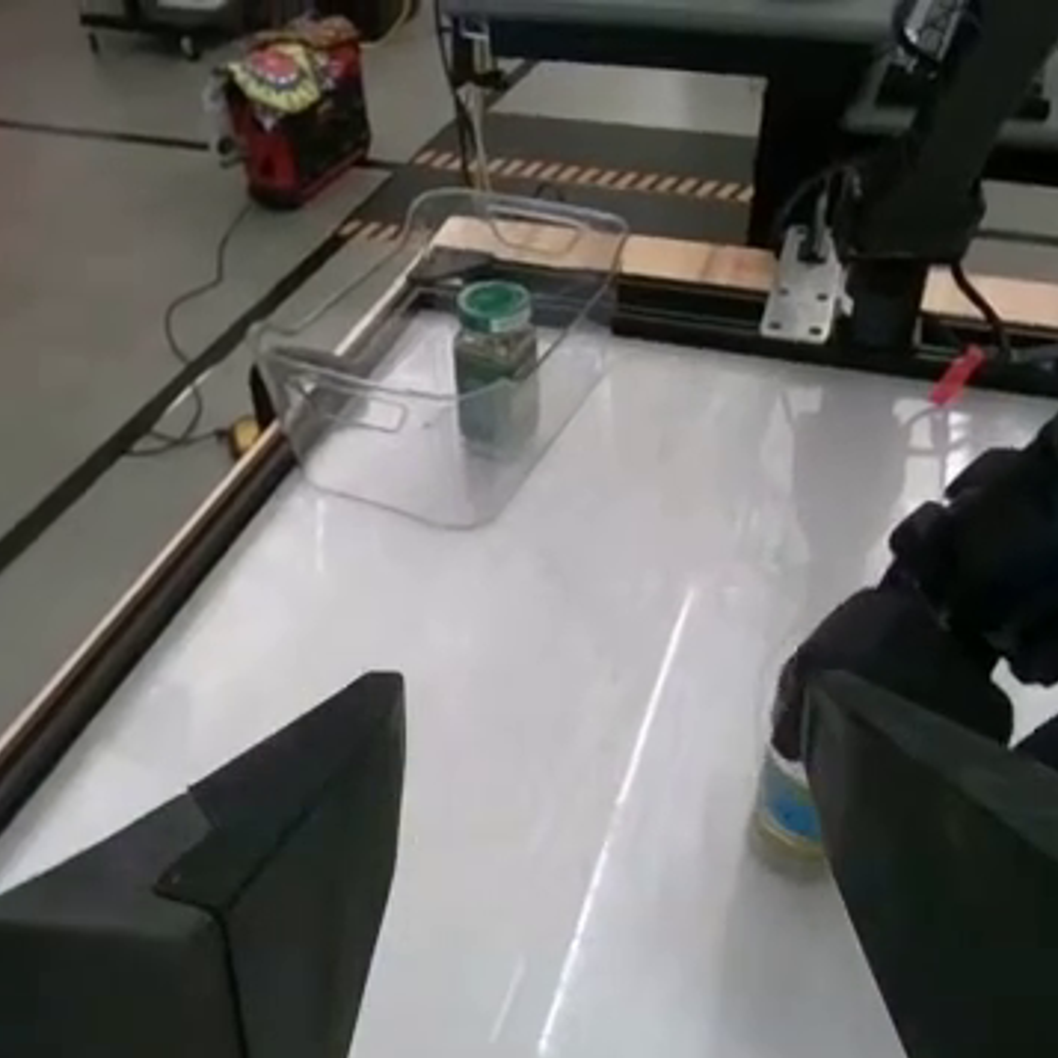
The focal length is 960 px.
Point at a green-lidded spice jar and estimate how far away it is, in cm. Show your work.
Location: (496, 342)
Opposite edges: (496, 283), (496, 448)
Apparent size = 448 - 283 = 165 px
Actual size ~ 10.7 cm
Distance = focal length * actual size / apparent size = 960 * 10.7 / 165 = 62.3 cm
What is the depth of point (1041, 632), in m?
0.30
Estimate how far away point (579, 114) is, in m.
3.19
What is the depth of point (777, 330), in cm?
73.9
